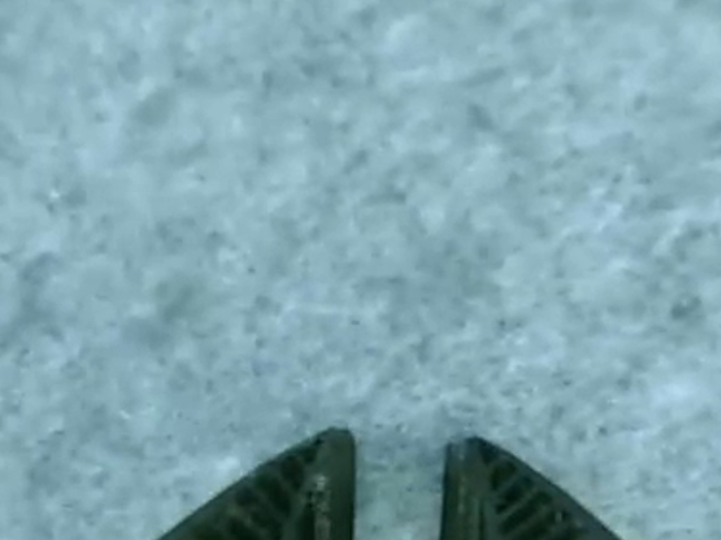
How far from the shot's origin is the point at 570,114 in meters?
0.102

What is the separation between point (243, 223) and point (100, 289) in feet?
0.071

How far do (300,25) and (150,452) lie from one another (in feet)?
0.204

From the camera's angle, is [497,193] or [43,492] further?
[43,492]

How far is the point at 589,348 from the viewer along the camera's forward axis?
0.367 feet

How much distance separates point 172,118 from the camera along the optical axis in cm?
10.8

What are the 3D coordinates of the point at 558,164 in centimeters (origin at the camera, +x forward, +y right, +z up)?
(10.4, 2.4, 1.3)

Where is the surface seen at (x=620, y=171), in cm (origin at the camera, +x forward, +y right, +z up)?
(10.3, 3.1, 1.2)

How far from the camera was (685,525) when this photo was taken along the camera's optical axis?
4.67 inches

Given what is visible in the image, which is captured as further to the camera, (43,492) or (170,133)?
(43,492)

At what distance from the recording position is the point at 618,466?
11.7cm

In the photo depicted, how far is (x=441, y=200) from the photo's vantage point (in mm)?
107

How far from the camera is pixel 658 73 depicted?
0.099 meters

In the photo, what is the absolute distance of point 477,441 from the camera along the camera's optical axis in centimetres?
11.7

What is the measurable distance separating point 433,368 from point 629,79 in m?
0.044

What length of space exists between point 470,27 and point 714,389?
5.6cm

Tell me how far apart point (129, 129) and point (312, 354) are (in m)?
0.036

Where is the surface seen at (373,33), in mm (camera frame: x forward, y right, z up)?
(102, 2, 27)

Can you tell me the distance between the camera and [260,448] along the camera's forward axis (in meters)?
0.122

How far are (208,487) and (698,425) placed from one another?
2.71 inches
